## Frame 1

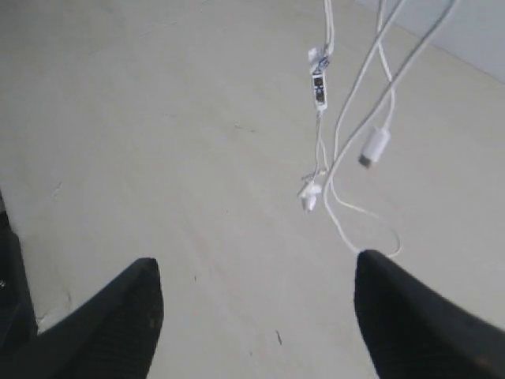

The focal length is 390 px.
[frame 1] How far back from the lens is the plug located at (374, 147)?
The depth of the plug located at (374, 147) is 54.6 cm.
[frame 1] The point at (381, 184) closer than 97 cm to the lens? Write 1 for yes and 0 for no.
1
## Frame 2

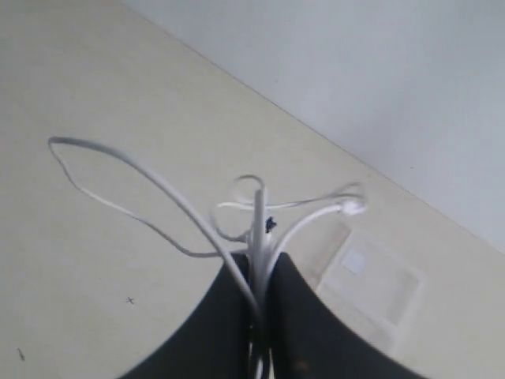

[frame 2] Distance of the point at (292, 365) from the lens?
The z-distance from the camera to the point at (292, 365) is 6.4 cm.
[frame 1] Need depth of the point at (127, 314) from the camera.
Relative to the camera, the point at (127, 314) sits at a depth of 8.9 cm.
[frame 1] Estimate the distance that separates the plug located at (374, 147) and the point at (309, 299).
Going straight from the plug located at (374, 147) to the point at (309, 299) covers 23.6 cm.
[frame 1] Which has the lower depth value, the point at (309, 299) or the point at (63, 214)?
Of the two, the point at (309, 299) and the point at (63, 214), the one nearest the camera is the point at (309, 299).
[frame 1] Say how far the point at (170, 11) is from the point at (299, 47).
From the point at (170, 11) to the point at (299, 47) it is 31.0 cm.
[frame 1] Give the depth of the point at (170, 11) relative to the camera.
Measured from the camera, the point at (170, 11) is 82.9 cm away.
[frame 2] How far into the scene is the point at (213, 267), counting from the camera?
The estimated depth of the point at (213, 267) from the camera is 46.6 cm.
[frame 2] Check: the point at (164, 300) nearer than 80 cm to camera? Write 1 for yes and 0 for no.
1
